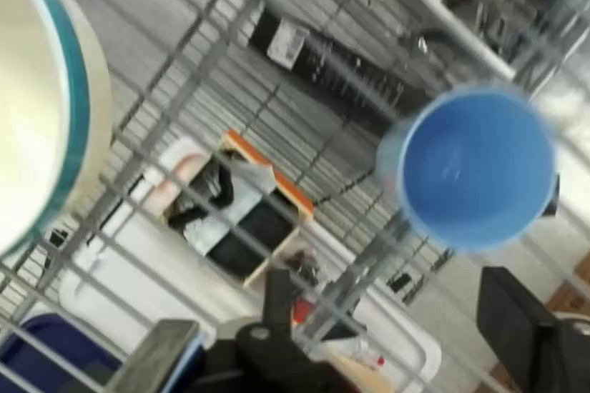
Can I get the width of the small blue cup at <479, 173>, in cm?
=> approx. 5.1 cm
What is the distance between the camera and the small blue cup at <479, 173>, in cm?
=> approx. 18.7 cm
